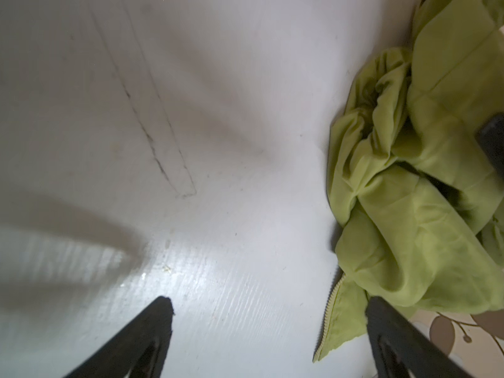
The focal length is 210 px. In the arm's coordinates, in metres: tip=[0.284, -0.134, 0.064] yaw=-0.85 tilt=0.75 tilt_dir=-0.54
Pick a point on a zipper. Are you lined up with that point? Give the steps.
Zipper: at (339, 284)
Spot straight below the gripper: (210, 258)
Gap right in the image ≈ 0.150 m
Gap up in the image ≈ -0.089 m
Image right, in the arm's axes = (cos(yaw), sin(yaw)) = (cos(-0.85), sin(-0.85)) = (0.660, -0.751)
Image up, in the arm's axes = (-sin(yaw), cos(yaw)) = (0.751, 0.660)
Move = gap right · image right + gap up · image up = 0.150 · (0.660, -0.751) + (-0.089) · (0.751, 0.660) = (0.032, -0.171) m
Goal = tip + move = (0.284, -0.134) + (0.032, -0.171) = (0.316, -0.305) m
Length of the move = √(0.032² + (-0.171)²) = 0.174 m
Lined up (within 0.02 m)? 0.174 ≥ 0.02, so no
